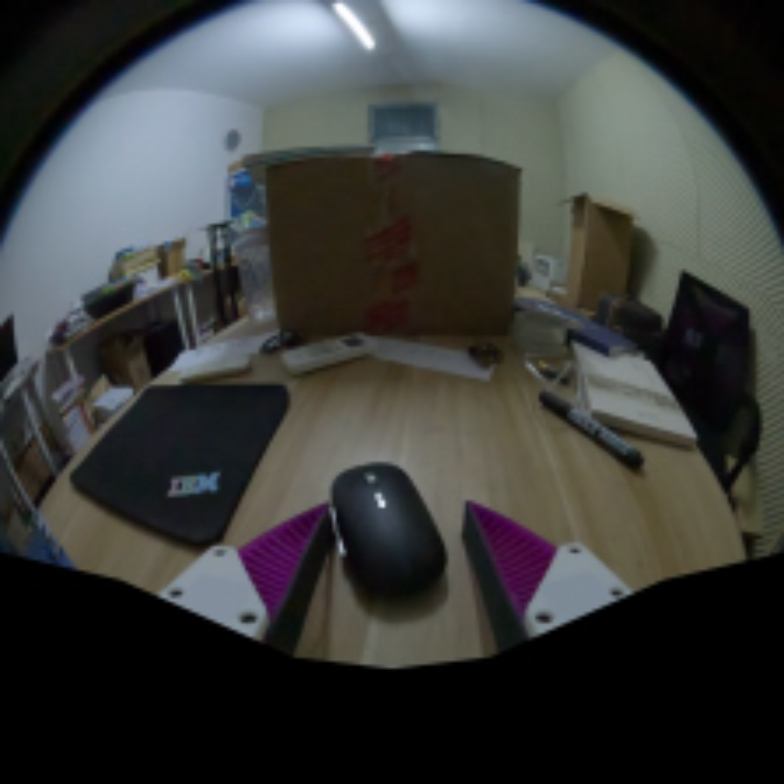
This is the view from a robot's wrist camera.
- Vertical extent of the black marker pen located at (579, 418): 1.6 centimeters.
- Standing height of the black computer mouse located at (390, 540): 4.9 centimeters.
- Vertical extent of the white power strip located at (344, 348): 2.0 centimeters.
